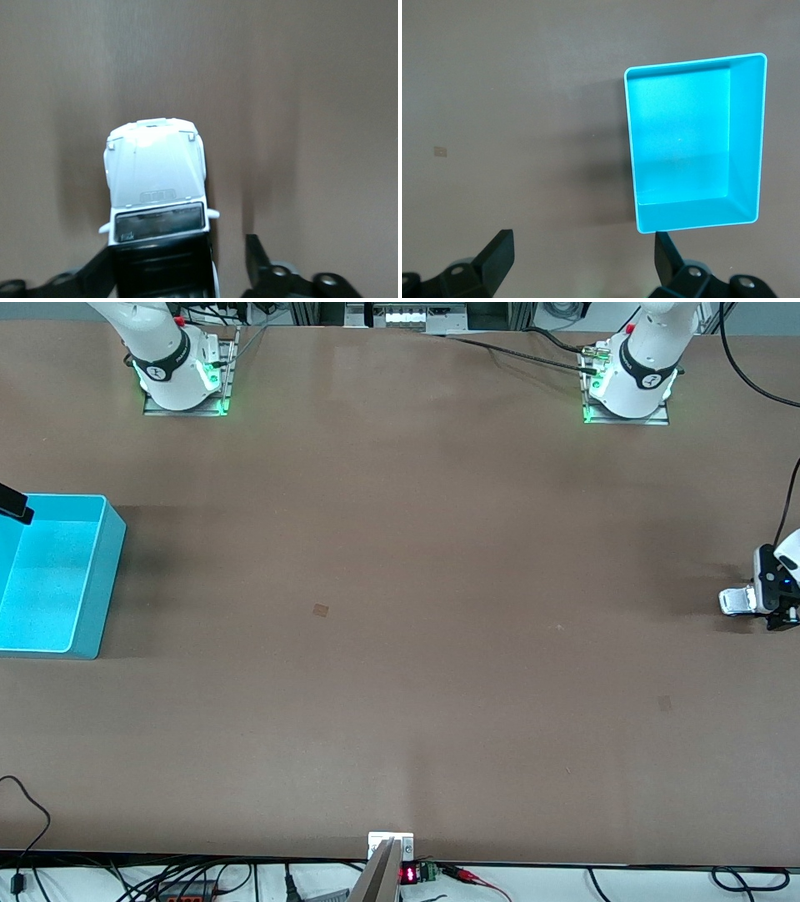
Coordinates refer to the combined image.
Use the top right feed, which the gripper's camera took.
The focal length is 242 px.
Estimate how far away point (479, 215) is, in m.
0.587
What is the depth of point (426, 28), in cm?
48.3
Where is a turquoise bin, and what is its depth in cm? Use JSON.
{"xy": [694, 142], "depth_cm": 53.5}
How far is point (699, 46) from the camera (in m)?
0.487
